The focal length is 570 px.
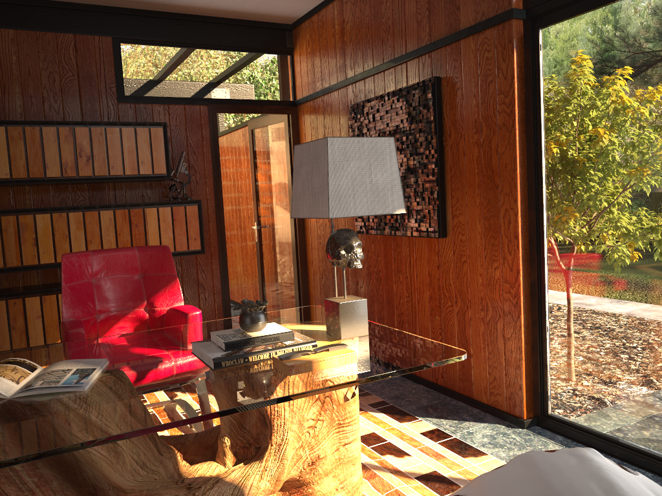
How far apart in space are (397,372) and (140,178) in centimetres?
275

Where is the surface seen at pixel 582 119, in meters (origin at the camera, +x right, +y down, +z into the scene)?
(1.07, -0.55, 2.44)

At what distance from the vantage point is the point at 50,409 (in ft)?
5.08

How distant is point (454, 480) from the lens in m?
2.31

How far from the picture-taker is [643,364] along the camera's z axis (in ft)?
7.52

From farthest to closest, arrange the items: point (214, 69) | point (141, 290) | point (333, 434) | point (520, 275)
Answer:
point (214, 69) > point (141, 290) > point (520, 275) > point (333, 434)

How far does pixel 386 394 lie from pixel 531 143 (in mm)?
1628

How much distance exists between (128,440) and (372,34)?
2816mm

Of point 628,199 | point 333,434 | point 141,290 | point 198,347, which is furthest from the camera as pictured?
point 141,290

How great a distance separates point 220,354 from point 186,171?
2491mm

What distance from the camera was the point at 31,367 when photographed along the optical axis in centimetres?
190

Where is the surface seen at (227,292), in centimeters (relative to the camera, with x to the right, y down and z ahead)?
(-81, 35, 450)

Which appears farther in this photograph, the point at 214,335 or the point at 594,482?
the point at 214,335

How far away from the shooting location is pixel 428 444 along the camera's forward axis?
2650mm

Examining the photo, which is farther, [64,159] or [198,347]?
[64,159]

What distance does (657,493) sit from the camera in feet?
3.97

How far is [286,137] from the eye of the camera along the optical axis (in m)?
4.78

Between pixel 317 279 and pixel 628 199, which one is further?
pixel 317 279

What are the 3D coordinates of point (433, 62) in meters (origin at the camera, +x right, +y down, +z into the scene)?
(0.56, -1.01, 3.14)

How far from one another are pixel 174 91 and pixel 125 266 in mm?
1702

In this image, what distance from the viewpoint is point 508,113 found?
8.84ft

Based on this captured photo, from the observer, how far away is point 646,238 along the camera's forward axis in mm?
2232

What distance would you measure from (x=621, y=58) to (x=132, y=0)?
3128 millimetres
